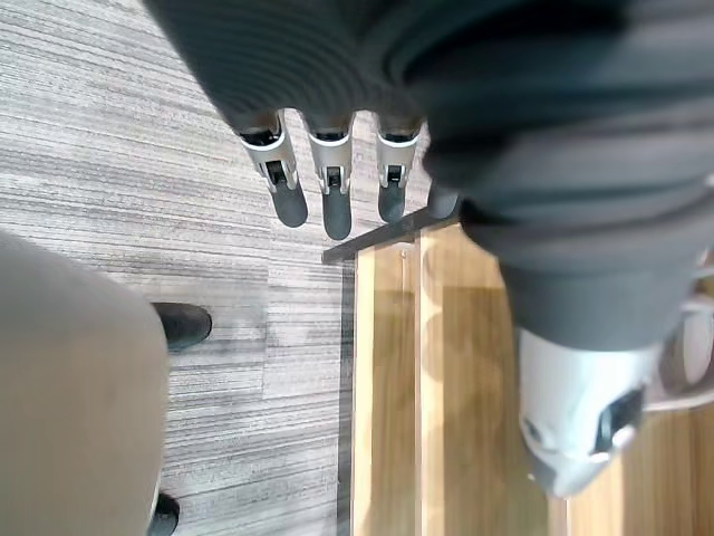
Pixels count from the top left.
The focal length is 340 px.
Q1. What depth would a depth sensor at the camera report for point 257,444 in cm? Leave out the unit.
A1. 52.0

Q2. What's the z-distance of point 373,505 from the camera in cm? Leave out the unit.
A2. 49.5

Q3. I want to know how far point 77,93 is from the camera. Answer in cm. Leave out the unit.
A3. 44.9

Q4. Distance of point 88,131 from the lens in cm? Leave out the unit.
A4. 45.3

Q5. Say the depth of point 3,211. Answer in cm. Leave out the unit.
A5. 41.1

